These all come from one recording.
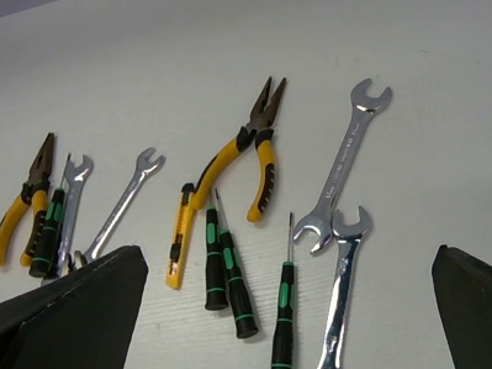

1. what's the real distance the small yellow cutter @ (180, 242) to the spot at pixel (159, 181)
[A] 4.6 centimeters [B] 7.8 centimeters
[B]
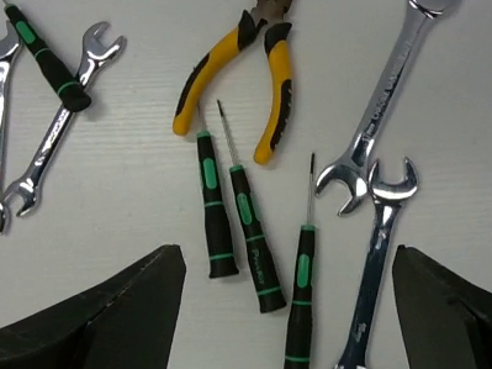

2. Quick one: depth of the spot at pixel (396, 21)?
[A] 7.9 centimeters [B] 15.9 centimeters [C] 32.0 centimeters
[C]
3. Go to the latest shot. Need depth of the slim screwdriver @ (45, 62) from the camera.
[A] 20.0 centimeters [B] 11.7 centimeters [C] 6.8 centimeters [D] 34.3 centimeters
[D]
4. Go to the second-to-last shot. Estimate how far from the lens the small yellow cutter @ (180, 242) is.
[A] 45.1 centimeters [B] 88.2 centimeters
[A]
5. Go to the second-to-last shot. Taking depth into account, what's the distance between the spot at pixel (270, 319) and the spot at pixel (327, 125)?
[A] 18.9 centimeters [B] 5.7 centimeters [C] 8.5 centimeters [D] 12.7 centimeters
[A]
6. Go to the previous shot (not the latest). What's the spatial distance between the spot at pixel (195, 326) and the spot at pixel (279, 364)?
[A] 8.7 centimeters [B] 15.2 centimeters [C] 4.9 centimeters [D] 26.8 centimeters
[A]
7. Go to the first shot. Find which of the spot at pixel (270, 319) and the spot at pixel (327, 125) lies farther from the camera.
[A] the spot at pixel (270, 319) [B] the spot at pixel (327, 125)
[B]
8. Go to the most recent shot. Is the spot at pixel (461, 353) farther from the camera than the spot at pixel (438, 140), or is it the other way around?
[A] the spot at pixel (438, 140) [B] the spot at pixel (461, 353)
[A]
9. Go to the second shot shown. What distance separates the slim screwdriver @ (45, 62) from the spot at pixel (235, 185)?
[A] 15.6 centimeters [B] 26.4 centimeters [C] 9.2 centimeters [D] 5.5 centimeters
[A]
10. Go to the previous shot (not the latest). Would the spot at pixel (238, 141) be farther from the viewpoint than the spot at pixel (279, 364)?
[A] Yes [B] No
[A]
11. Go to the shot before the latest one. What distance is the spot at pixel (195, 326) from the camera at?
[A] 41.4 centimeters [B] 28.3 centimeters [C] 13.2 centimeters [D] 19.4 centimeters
[A]
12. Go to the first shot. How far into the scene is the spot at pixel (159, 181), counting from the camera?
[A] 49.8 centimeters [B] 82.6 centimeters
[A]
